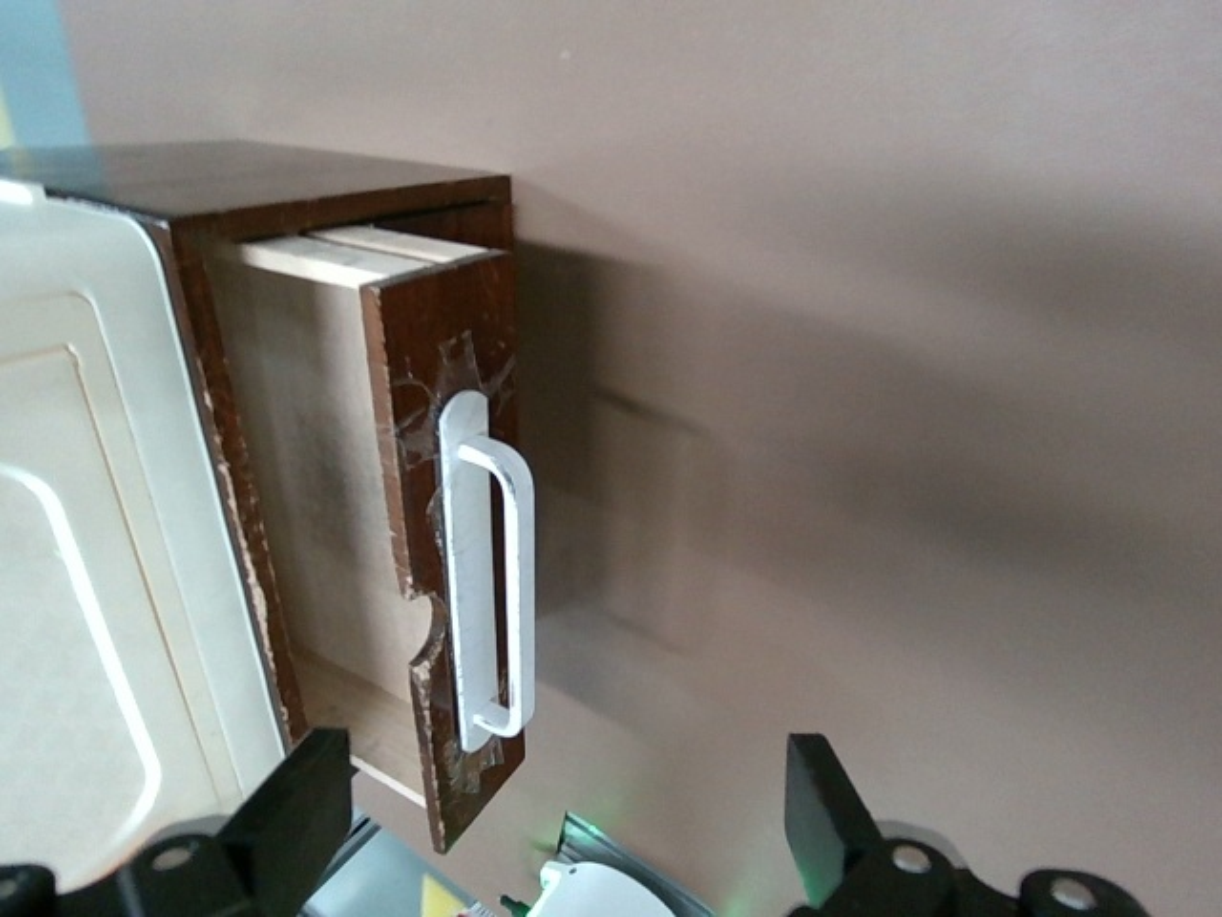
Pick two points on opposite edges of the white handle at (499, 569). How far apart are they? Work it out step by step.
Physical size ≈ 4.1 cm
Edges: (447, 572), (533, 568)
Apparent size = sqrt((533 - 447)^2 + (572 - 568)^2) = 86 px
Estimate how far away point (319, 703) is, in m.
0.448
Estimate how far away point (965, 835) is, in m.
0.463
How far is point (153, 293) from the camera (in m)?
0.296
